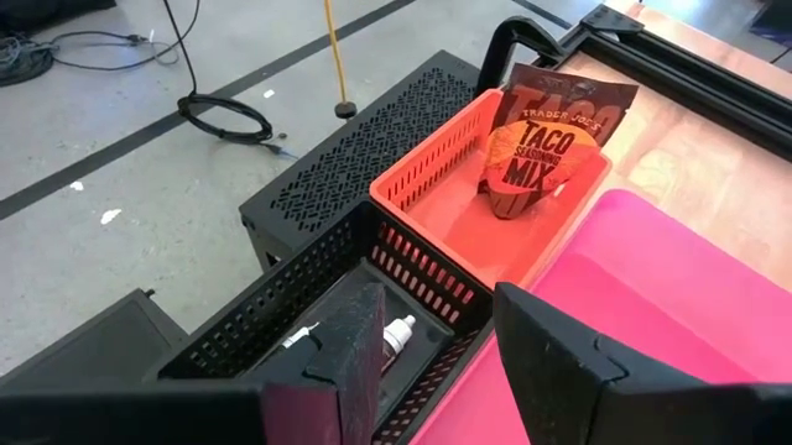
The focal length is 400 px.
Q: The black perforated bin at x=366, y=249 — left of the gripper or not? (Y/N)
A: Y
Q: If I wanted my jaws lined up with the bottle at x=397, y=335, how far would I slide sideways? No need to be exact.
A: left 0.01 m
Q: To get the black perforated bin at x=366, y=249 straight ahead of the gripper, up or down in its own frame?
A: down
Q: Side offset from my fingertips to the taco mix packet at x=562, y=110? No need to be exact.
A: right 0.09 m
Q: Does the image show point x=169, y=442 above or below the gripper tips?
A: below
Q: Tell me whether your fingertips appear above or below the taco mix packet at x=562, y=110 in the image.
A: below
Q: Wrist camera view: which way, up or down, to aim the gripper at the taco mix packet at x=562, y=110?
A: up
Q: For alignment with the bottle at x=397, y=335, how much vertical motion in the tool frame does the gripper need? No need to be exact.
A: down 0.09 m
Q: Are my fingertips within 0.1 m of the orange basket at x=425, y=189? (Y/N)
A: N
